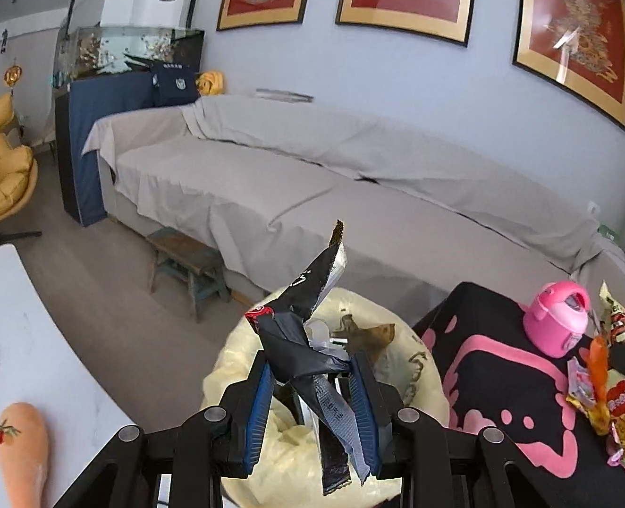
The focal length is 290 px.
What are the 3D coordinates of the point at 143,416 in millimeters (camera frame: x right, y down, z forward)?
(-481, 444, 619)

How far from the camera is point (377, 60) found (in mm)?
1215

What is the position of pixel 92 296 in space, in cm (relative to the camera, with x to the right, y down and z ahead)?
(-91.0, 14.9, 93.7)

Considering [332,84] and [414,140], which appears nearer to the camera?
[414,140]

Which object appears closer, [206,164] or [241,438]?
[241,438]

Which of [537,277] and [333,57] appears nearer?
[537,277]

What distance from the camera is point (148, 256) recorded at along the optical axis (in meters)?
1.21

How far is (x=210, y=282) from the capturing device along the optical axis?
980mm

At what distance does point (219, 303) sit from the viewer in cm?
103.6

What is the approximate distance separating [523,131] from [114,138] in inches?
77.26

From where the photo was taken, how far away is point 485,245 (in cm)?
85.3

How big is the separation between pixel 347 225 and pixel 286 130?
2.574 feet

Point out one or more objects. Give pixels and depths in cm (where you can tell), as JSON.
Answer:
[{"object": "crumpled black wrapper", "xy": [304, 336], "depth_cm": 11.1}, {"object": "yellow-lined bin", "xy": [234, 375]}]

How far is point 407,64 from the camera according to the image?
115.4 centimetres

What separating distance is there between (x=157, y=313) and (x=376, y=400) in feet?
3.46

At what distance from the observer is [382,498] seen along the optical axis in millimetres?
167

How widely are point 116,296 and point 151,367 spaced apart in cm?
39.5

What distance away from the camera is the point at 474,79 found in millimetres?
1026
